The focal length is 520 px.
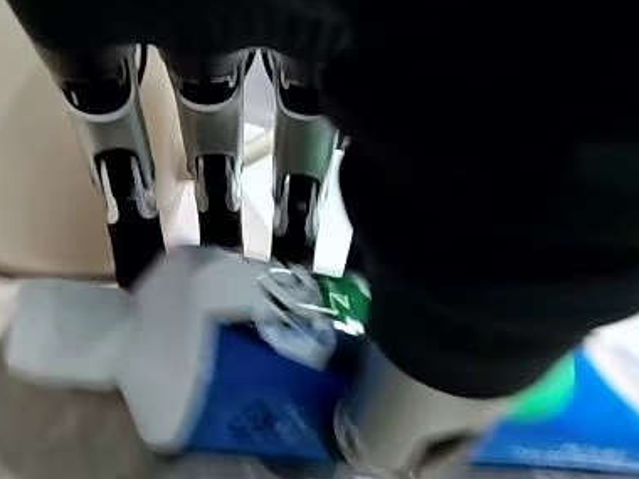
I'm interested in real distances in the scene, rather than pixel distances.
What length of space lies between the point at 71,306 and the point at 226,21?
3.97 inches

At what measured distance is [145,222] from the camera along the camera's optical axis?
148 mm

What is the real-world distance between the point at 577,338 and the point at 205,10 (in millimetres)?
70

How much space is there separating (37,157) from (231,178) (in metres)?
0.073

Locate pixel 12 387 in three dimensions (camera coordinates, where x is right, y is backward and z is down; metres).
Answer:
(-0.093, -0.150, 0.044)

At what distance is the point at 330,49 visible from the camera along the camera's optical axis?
7.0 cm

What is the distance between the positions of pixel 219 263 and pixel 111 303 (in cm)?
3.2

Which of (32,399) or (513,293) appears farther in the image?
(32,399)

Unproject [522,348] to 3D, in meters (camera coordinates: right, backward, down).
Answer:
(0.032, -0.085, 0.018)

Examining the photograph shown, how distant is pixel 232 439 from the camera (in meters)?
0.133

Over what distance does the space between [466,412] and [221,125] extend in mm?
100

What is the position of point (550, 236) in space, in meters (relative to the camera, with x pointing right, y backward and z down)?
(0.026, -0.063, 0.000)

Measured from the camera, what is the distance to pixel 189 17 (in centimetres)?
7.2

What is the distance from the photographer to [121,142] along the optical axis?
0.124 m

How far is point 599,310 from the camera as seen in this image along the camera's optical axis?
0.073 m

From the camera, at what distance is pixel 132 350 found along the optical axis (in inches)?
5.21

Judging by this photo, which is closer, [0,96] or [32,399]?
[32,399]

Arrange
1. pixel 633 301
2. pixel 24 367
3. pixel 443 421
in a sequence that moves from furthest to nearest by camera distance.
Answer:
pixel 24 367
pixel 443 421
pixel 633 301

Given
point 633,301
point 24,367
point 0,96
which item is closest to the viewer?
point 633,301

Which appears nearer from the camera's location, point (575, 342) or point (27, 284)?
point (575, 342)

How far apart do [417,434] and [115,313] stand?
0.085 m

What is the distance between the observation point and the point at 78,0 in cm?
7.2

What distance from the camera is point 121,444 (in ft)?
0.469
